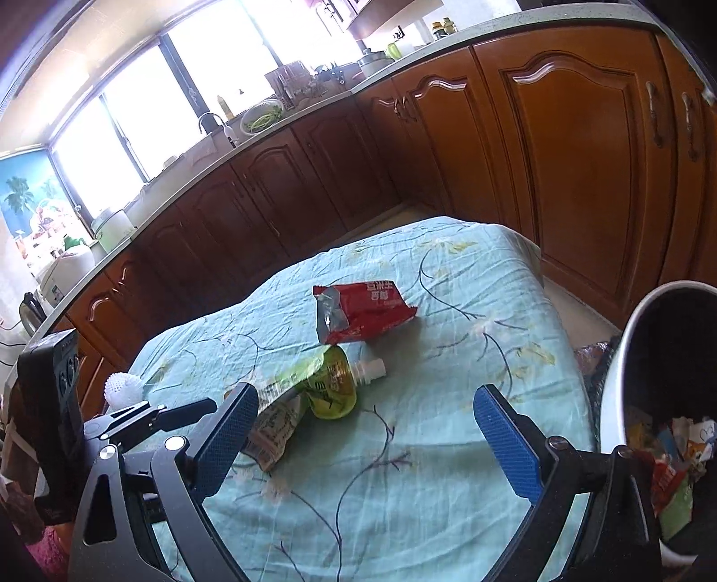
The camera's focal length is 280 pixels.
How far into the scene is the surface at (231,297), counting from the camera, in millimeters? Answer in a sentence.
The surface at (231,297) sits 1477 millimeters from the camera.
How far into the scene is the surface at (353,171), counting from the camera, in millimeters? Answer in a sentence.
The surface at (353,171) sits 1338 millimeters from the camera.
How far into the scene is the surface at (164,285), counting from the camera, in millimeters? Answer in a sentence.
The surface at (164,285) sits 1291 millimeters from the camera.
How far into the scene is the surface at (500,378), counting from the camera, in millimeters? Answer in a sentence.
The surface at (500,378) sits 167 millimeters from the camera.
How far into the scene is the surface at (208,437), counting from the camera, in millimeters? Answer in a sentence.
The surface at (208,437) sits 73 millimeters from the camera.
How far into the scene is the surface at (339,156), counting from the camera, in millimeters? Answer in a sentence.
The surface at (339,156) sits 1271 millimeters from the camera.
